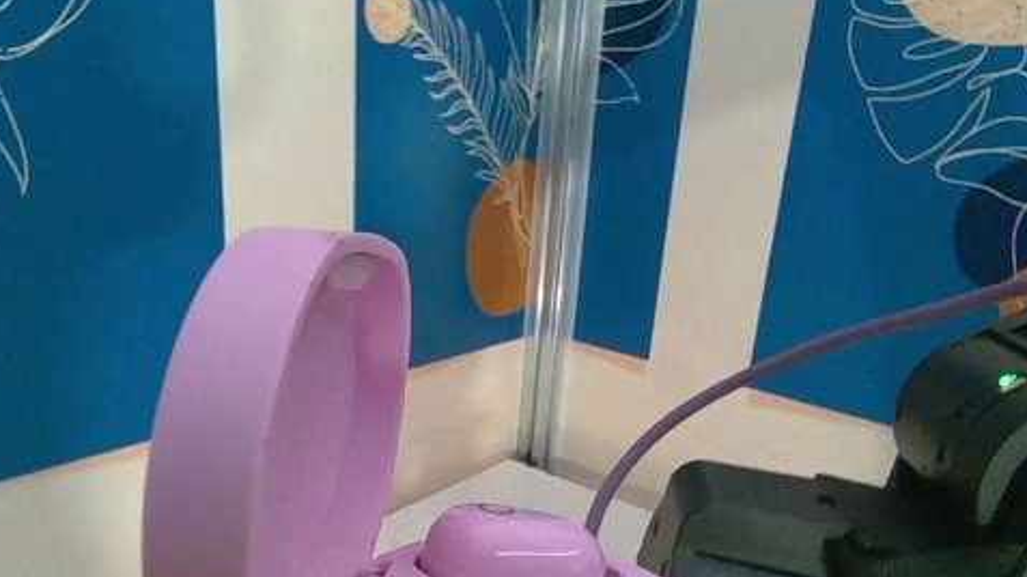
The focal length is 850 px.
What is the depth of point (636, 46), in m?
0.828
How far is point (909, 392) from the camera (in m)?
0.280
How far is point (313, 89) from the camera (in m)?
0.642
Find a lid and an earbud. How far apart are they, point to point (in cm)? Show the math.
Lid: pixel (242, 556), depth ≈ 6.0 cm
Earbud: pixel (496, 552), depth ≈ 8.7 cm
Difference in the image plane ≈ 1.8 cm
Depth difference = 8.7 − 6.0 = 2.7 cm
Distance = √(difference in the image plane² + depth difference²) = √(1.8² + 2.7²) = 3.2 cm
